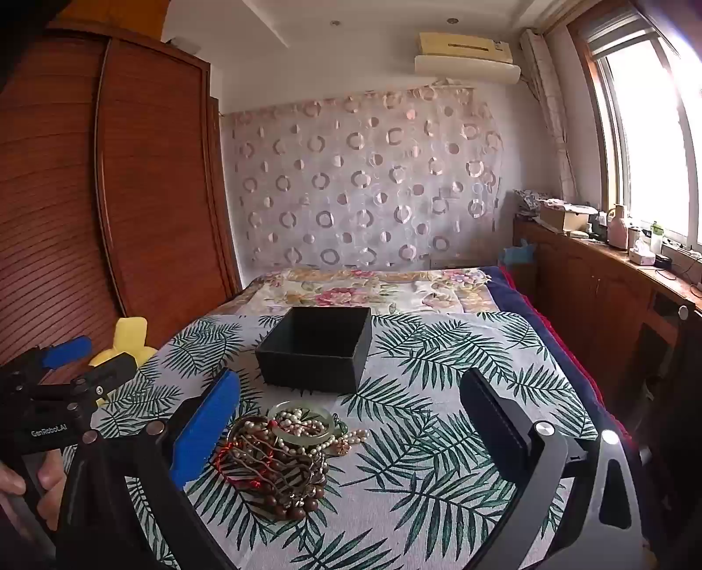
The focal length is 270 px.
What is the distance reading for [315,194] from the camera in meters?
2.106

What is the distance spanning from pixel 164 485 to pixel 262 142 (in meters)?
2.464

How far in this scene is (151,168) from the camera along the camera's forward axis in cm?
80.8

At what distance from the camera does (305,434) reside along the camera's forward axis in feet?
0.800

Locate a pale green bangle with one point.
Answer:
[301, 423]

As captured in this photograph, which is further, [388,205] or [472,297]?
[388,205]

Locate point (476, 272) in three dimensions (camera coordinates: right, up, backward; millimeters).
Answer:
(710, 129, -1402)

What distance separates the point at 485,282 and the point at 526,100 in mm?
1806

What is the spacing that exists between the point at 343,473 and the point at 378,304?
3.304 ft

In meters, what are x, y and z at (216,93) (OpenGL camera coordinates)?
(-1.242, 1.882, -1.752)

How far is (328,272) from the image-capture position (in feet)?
5.327

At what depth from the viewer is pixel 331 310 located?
41.2cm

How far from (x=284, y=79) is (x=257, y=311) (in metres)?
2.038

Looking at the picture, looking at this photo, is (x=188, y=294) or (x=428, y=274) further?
(x=428, y=274)

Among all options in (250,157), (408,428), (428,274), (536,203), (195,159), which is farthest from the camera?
(250,157)

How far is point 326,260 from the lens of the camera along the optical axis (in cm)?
231.3

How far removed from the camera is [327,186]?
2.067 m

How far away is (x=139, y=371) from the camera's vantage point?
0.364 metres
